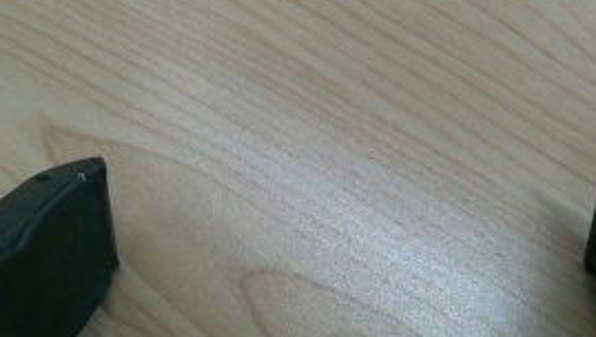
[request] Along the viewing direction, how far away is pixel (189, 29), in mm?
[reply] About 120 mm.
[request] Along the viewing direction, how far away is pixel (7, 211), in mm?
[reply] About 65 mm.
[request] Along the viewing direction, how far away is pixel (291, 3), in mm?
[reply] About 123 mm.
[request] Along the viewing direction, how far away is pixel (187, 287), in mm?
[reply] About 94 mm.
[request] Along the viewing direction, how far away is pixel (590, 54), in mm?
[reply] About 115 mm.
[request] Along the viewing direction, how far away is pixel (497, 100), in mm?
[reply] About 110 mm.
